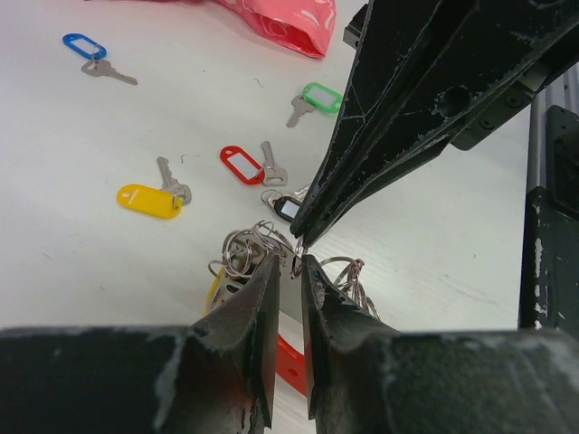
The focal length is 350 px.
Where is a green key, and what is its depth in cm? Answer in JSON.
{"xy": [318, 97], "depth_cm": 37.1}
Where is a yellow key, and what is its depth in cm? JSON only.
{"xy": [148, 201], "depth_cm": 26.5}
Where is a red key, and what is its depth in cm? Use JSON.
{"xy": [240, 165], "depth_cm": 30.6}
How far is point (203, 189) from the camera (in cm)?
28.6
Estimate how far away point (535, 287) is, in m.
0.303
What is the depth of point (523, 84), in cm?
11.7
